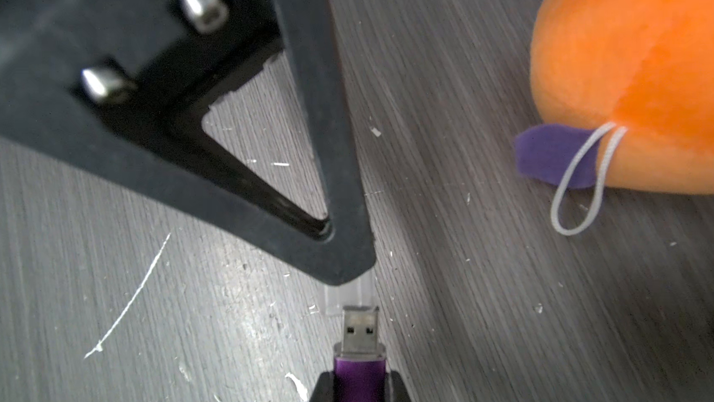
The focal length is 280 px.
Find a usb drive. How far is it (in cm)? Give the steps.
Position in the image: (358, 369)
Opposite edges: (335, 382), (384, 382)
Span in the image = 384 - 335 = 49 px
Actual span: about 1.5 cm
Distance = focal length * actual span / span in the image = 280 * 1.5 / 49 = 8.6 cm
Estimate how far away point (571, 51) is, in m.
0.096
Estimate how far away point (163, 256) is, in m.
0.163
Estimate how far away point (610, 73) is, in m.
0.088
